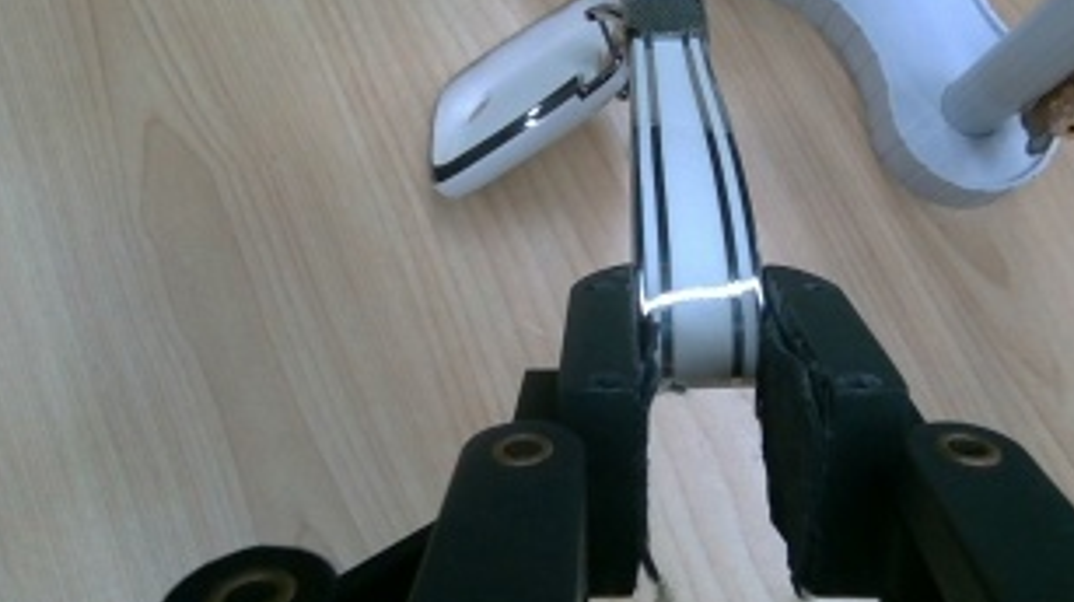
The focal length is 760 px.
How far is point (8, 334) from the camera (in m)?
0.209
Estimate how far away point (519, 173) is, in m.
0.233
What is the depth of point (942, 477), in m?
0.068
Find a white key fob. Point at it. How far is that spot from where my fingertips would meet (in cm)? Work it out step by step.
Where the fingertips would meet: pixel (698, 334), depth ≈ 11.2 cm
White key fob: pixel (550, 75), depth ≈ 20.2 cm
Ahead = object depth - fingertip depth = 20.2 - 11.2 = 9.0 cm
Right of the fingertips ≈ -3.2 cm
Down from the fingertips ≈ -6.4 cm
Total distance = √(ahead² + right² + down²) = √(9.0² + (-3.2)² + (-6.4)²) = 11.5 cm
